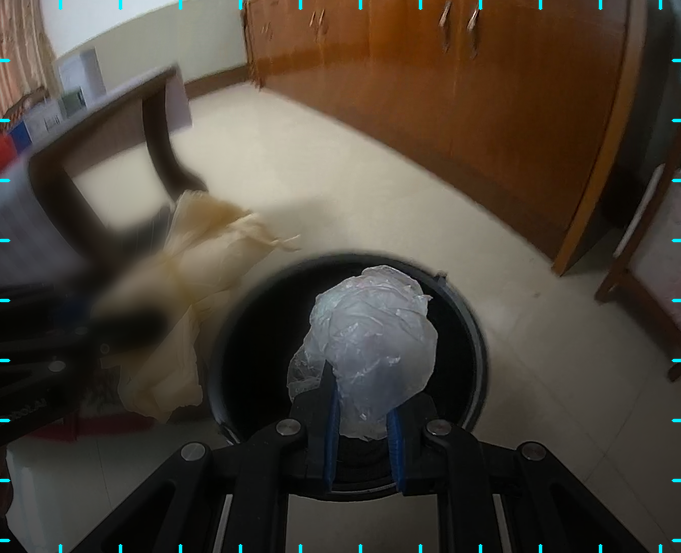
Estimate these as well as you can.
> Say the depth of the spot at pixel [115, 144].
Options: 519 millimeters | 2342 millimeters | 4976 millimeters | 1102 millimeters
519 millimeters
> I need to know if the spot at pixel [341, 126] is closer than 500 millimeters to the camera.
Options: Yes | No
No
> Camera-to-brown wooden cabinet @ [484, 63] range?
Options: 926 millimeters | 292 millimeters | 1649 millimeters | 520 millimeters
520 millimeters
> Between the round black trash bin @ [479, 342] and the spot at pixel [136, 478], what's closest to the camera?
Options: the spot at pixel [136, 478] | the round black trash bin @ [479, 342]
the round black trash bin @ [479, 342]
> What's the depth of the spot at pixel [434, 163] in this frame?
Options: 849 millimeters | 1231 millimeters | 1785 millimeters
849 millimeters
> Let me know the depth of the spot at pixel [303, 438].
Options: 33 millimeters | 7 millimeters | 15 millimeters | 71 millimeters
71 millimeters
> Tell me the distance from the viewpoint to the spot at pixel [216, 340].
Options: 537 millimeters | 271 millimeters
271 millimeters
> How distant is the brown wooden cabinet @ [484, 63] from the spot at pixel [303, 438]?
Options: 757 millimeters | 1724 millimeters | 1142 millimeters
757 millimeters
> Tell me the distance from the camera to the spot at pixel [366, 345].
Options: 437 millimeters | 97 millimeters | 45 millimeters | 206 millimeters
97 millimeters
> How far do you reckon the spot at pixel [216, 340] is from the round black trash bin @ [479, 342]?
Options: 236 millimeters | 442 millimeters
236 millimeters
